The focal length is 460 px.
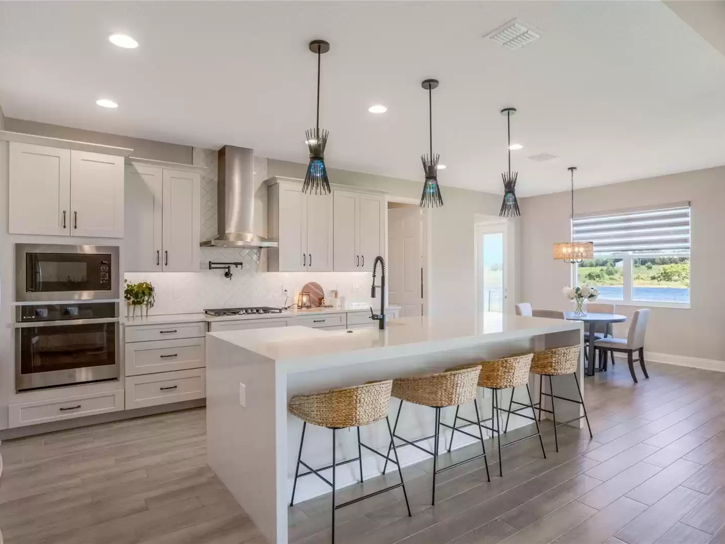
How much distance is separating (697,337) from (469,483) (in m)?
5.06

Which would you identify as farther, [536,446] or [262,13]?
[536,446]

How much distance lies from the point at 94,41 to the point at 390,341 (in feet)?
8.02

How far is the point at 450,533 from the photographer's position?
7.59 feet

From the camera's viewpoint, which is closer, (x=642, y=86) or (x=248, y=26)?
(x=248, y=26)

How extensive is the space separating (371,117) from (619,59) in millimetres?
1888

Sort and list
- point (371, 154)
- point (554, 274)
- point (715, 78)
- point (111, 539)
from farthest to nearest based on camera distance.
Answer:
point (554, 274)
point (371, 154)
point (715, 78)
point (111, 539)

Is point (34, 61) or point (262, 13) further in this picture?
point (34, 61)

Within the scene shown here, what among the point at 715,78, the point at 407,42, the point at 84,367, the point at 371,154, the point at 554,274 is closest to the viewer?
the point at 407,42

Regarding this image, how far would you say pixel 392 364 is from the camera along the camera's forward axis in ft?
9.89

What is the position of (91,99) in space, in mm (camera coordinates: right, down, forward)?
(-2097, -1333, 3563)

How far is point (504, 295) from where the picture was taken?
8.27m

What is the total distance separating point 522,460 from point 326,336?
1.65 metres

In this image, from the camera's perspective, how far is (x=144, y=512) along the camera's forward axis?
2.54 m

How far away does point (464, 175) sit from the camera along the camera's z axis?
643cm

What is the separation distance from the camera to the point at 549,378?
13.2ft

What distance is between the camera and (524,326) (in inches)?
132

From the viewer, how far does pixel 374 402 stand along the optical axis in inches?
94.3

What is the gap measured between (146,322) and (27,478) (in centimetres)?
152

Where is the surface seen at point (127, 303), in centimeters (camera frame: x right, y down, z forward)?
(-231, 31, 452)

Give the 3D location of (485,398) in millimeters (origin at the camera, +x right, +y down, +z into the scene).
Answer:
(1004, 1027, 3733)

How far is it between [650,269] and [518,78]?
4881 mm

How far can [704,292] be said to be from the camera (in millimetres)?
6084
